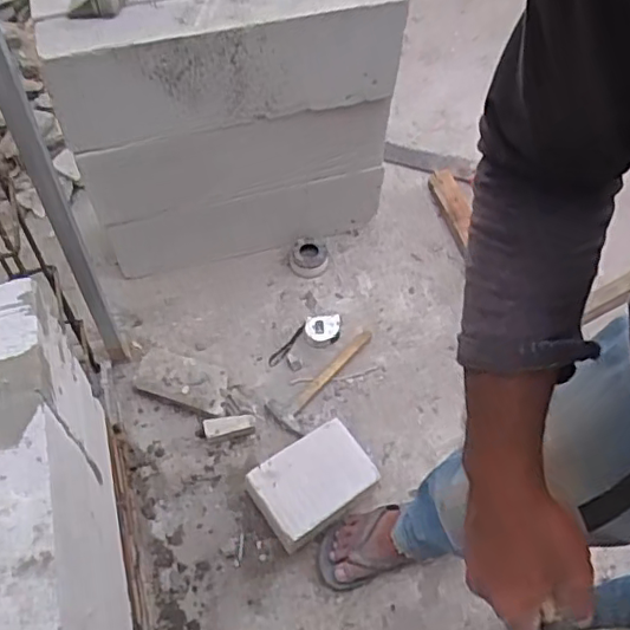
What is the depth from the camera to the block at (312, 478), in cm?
120.6
